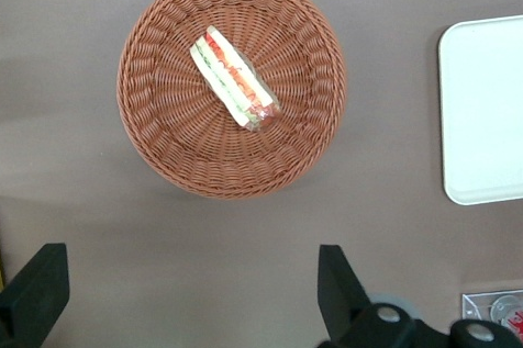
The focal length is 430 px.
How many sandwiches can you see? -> I can see one sandwich.
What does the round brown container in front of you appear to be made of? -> Woven wicker or rattan
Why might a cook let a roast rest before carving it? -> So it keeps more juices
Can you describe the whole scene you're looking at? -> I'm looking down at a grey surface with a round brown woven basket holding a wrapped sandwich. A white rectangular tray is partly in view on the right, and a clear item with red markings is at the lower right. My dark gripper fingers show along the bottom edge.
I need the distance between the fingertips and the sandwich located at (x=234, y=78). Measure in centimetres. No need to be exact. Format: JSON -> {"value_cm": 35}
